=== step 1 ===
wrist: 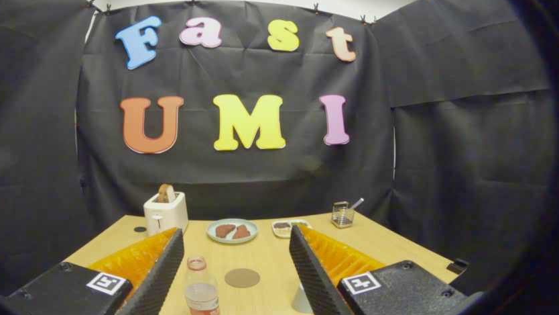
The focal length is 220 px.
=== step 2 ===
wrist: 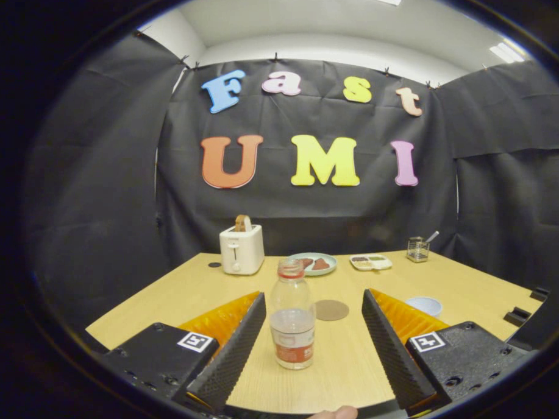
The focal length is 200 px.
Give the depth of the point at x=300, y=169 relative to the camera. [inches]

Approximately 37.0 in.

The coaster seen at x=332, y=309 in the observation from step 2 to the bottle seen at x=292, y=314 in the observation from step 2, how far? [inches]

It's about 10.3 in.

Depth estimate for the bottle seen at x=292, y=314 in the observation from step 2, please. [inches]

Estimated at 8.0 in.

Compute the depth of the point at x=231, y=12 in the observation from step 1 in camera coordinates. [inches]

About 36.9 in.

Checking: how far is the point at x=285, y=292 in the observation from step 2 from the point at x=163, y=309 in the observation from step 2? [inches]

I'd say 15.2 in.

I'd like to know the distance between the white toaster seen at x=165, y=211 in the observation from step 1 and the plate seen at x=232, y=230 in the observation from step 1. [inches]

My estimate is 11.3 in.

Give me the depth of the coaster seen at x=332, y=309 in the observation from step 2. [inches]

Around 15.8 in.

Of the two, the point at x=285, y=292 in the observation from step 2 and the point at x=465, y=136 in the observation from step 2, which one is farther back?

That's the point at x=465, y=136 in the observation from step 2.

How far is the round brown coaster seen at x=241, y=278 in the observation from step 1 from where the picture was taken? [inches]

That's 20.0 in.

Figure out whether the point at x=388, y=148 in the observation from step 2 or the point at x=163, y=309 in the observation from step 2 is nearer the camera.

The point at x=163, y=309 in the observation from step 2 is the nearer one.

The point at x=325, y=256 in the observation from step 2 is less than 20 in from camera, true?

no

